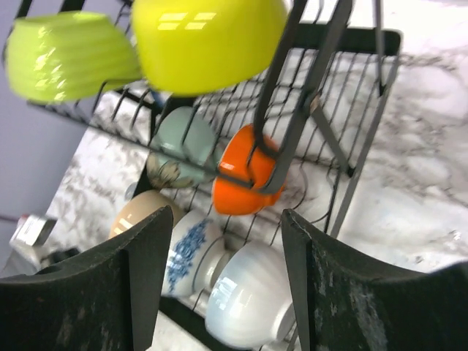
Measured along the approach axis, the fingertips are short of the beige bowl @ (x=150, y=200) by 145 mm.
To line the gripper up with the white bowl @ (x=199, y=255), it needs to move 37 mm left.
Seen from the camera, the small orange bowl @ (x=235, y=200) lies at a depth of 320 mm.
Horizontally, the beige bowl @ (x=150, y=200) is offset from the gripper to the left.
